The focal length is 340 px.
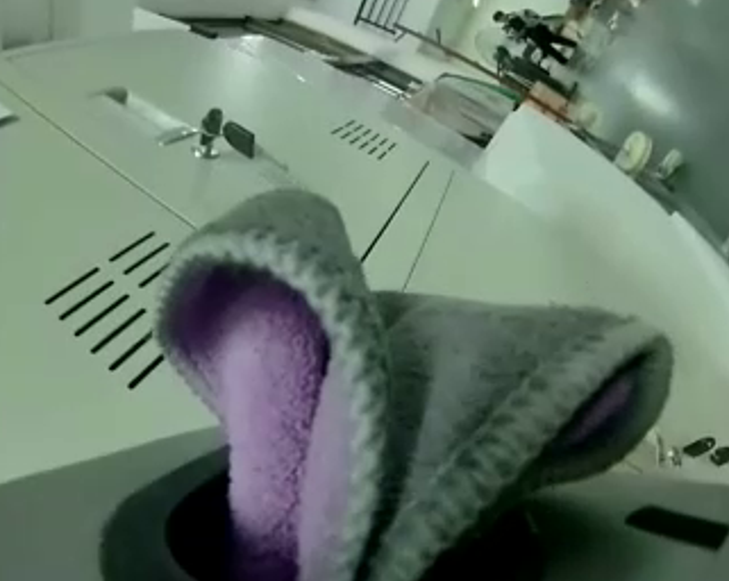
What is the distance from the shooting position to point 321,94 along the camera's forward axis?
0.395 meters

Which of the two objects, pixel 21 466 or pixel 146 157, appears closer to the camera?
pixel 21 466

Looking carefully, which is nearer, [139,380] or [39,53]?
[139,380]

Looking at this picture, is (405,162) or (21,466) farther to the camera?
(405,162)

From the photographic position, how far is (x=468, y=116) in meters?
2.054

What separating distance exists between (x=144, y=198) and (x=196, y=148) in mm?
72

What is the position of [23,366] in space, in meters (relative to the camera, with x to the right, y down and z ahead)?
(-0.124, 0.033, 0.090)

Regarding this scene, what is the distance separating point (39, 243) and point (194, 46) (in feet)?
1.333

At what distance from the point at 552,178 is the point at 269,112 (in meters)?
0.371

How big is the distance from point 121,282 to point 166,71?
0.292m

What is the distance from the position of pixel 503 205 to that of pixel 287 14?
631.3 cm

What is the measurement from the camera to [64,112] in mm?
178

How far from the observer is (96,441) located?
3.61 inches

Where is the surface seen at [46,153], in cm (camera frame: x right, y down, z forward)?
(-19.9, -8.4, 14.9)

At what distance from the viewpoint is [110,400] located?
0.102m

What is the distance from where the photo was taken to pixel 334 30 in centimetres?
471.2

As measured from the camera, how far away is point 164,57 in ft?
0.995

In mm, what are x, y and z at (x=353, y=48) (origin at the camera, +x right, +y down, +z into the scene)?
(-65, -3848, 4698)

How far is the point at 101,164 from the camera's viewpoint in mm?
165

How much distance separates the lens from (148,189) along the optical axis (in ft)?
0.563

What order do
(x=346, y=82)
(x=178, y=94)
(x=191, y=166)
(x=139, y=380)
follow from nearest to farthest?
(x=139, y=380) → (x=191, y=166) → (x=178, y=94) → (x=346, y=82)

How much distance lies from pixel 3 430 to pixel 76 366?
0.036 metres

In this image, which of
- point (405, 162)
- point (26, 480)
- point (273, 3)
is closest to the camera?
point (26, 480)
